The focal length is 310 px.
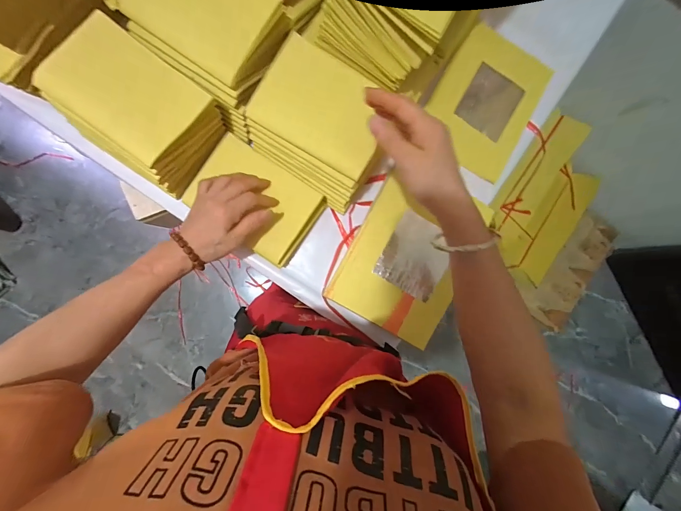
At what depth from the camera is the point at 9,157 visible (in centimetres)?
131.0

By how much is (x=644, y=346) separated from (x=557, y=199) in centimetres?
117.0

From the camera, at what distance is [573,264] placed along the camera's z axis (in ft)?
4.663

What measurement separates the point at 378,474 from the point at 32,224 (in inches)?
67.73

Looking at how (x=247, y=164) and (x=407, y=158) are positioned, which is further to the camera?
(x=247, y=164)

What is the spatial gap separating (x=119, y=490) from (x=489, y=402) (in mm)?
275

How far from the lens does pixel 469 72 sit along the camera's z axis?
49.6cm

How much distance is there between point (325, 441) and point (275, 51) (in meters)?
0.418

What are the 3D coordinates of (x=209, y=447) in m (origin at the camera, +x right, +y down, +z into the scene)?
(-0.071, 0.104, 0.165)

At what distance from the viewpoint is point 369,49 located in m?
0.352

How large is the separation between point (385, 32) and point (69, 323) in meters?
0.424

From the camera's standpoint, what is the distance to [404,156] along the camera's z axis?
270 mm

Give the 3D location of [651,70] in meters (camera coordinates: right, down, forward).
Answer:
(0.836, -0.496, 0.820)

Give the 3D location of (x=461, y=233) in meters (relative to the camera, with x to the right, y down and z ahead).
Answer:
(0.108, -0.020, 0.272)

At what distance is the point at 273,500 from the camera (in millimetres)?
147

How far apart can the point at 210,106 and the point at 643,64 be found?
1146 millimetres

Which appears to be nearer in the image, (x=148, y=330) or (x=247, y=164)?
(x=247, y=164)

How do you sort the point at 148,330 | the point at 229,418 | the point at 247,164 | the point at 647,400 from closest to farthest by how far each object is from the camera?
1. the point at 229,418
2. the point at 247,164
3. the point at 148,330
4. the point at 647,400

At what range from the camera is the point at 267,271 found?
0.457m

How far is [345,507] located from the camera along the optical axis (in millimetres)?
158

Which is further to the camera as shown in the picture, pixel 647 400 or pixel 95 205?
pixel 647 400

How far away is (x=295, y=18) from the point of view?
1.274 feet

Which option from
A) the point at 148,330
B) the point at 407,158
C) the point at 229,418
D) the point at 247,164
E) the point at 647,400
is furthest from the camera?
the point at 647,400
